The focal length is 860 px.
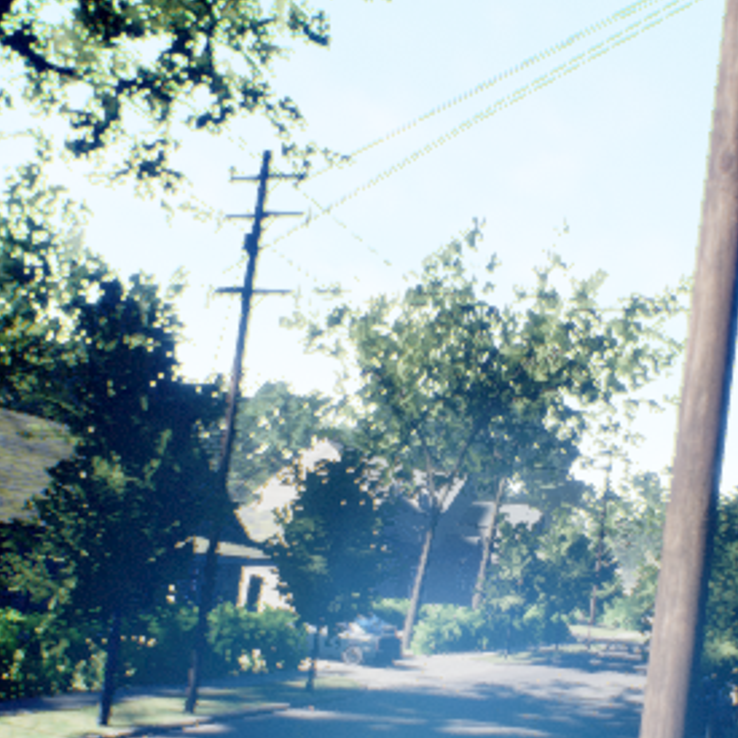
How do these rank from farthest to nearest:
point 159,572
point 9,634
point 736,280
point 9,634 → point 159,572 → point 736,280

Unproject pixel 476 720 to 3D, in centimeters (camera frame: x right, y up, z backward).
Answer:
(271, -890, -2042)

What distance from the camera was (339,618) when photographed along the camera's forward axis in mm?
22336

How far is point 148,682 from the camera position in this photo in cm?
2089

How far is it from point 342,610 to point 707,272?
19224mm

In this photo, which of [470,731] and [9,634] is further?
[470,731]

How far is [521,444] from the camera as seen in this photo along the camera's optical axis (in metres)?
38.8

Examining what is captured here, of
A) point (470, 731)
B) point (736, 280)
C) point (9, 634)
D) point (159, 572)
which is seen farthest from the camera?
point (470, 731)

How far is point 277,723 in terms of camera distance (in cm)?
1785

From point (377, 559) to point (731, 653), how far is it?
352 inches

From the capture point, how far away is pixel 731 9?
3.92 meters

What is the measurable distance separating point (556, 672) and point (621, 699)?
21.1 feet

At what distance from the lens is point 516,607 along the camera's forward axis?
35.8 meters

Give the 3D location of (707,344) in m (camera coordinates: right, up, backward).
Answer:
(1.43, 0.10, -3.54)

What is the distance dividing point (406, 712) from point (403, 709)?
0.37m

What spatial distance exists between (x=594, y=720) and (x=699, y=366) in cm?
2173

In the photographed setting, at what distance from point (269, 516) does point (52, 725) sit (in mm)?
33551

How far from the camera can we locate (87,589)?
15151 mm

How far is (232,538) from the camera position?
124 feet

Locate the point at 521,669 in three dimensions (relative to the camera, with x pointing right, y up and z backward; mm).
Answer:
(6290, -12311, -33189)

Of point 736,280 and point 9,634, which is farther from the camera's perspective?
point 9,634

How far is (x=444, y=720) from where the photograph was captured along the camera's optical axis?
65.6ft
